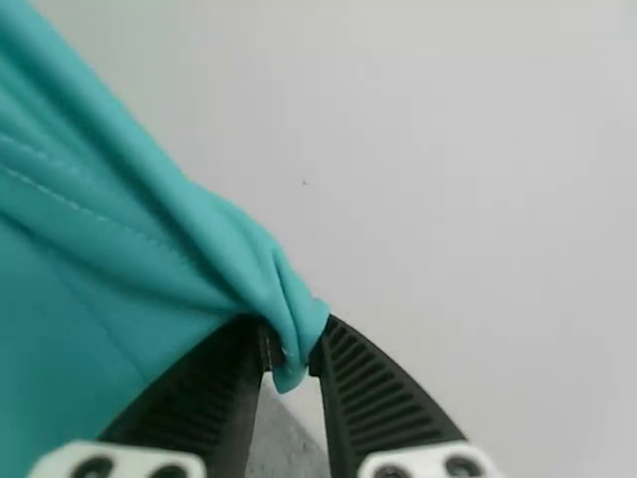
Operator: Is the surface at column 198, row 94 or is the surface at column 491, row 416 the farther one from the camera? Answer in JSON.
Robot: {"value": "surface at column 491, row 416"}
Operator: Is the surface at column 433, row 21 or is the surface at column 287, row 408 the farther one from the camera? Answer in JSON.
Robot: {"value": "surface at column 287, row 408"}
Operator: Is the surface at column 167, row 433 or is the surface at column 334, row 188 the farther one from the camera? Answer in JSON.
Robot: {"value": "surface at column 334, row 188"}
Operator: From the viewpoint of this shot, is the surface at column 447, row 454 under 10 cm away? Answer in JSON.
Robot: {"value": true}
